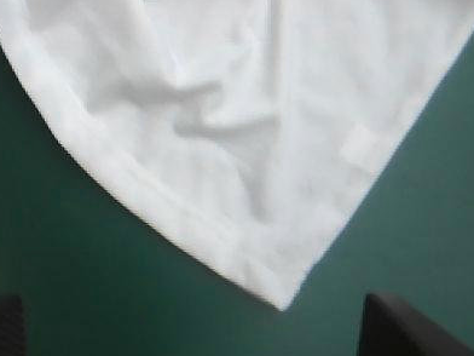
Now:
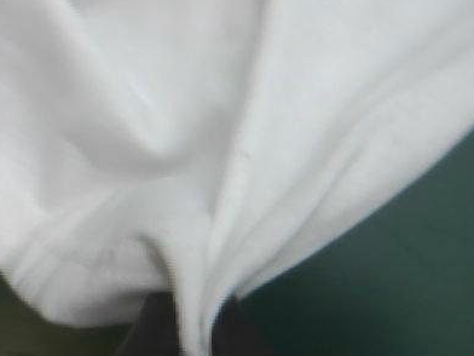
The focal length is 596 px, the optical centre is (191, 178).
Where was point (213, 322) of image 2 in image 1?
on the gripper
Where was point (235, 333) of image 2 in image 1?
on the gripper
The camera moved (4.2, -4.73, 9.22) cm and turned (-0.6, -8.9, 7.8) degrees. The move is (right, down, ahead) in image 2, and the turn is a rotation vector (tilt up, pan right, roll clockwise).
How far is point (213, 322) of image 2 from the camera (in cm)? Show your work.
In image 1: it moves with the camera, so can't triangulate
Estimated depth ≈ 10.2 cm
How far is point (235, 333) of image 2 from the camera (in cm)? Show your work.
In image 1: it moves with the camera, so can't triangulate
Estimated depth ≈ 9.7 cm
